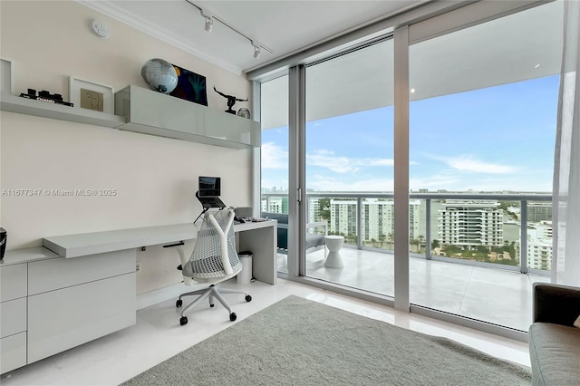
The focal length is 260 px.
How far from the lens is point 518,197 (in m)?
2.29

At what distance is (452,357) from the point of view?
5.59ft

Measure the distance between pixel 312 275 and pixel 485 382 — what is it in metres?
1.94

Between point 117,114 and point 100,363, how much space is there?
1916 millimetres

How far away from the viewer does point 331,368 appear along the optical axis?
162 centimetres

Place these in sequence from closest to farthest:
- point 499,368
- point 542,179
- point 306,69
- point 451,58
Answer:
point 499,368
point 542,179
point 451,58
point 306,69

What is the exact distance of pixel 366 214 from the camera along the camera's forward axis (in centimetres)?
309

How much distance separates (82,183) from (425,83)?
3.21m

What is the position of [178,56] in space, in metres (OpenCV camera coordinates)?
(-1.21, -1.48, 2.79)

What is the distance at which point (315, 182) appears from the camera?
322cm

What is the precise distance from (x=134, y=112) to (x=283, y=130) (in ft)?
5.78

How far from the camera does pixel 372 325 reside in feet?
6.93

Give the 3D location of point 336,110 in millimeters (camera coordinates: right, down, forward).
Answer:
(579, -1017, 3203)

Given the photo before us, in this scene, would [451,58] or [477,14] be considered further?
[451,58]

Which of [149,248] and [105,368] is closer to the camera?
[105,368]

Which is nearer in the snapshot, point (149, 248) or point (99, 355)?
point (99, 355)

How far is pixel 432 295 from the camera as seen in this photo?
255 cm

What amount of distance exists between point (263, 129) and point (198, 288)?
2195mm

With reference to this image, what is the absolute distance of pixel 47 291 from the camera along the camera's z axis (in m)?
1.62

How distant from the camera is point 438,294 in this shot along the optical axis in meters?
2.57

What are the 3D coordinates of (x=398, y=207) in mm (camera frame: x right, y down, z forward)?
(1036, 143, 2471)

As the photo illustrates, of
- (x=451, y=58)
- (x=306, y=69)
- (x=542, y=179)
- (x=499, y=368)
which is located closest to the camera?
(x=499, y=368)

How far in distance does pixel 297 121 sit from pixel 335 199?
1.07 meters
